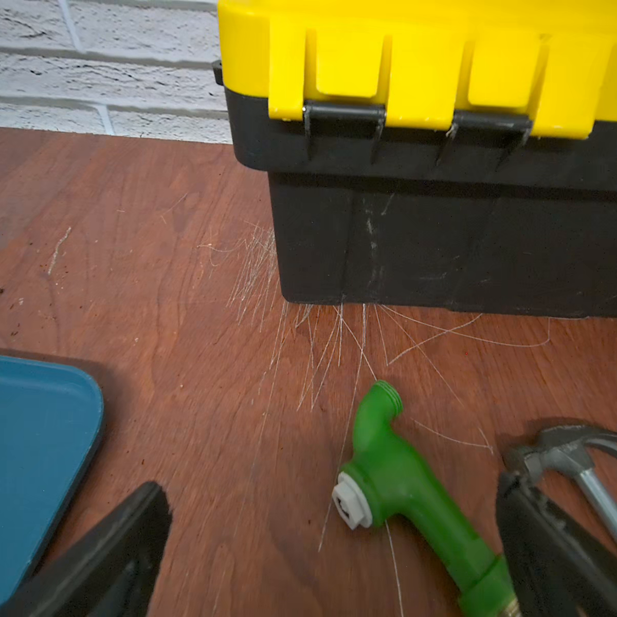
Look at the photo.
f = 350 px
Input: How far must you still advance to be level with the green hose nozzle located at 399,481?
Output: About 3.4 centimeters.
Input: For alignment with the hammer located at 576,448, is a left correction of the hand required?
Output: No.
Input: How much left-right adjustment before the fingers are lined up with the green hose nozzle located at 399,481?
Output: Right by 2.4 centimeters.
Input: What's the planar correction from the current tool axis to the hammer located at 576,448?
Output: Right by 11.2 centimeters; down by 4.3 centimeters.
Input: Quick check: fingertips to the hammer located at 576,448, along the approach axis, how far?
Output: About 5.6 centimeters.
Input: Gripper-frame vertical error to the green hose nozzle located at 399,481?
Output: Down by 3.6 centimeters.
